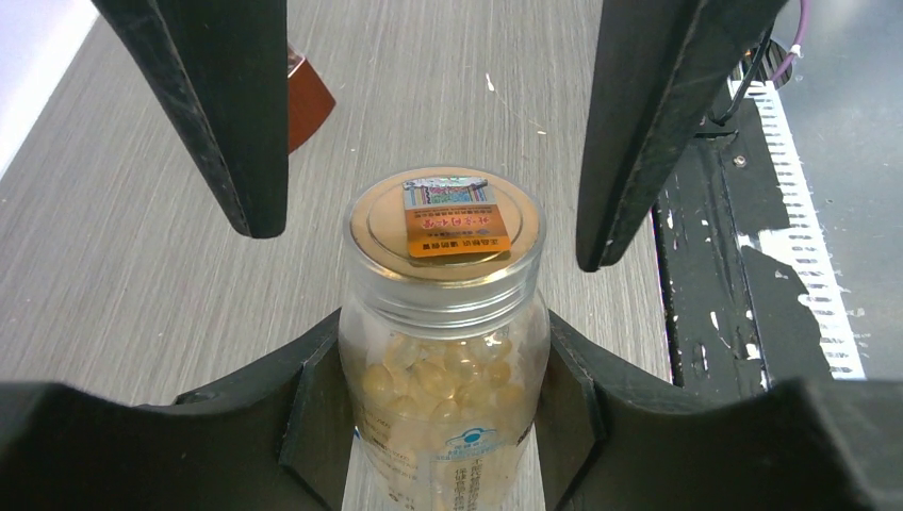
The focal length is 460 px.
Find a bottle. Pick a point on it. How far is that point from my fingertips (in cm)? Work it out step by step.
Where the fingertips would meet: at (441, 313), depth ≈ 14.9 cm
Bottle: at (443, 324), depth ≈ 8.5 cm
Ahead = object depth − fingertip depth = 8.5 − 14.9 = -6.4 cm
Right of the fingertips ≈ 0.2 cm
Down from the fingertips ≈ -0.6 cm
Total distance = √(ahead² + right² + down²) = √((-6.4)² + 0.2² + (-0.6)²) = 6.4 cm
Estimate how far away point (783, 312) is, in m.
0.36
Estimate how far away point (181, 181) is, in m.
0.49
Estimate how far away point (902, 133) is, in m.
0.42
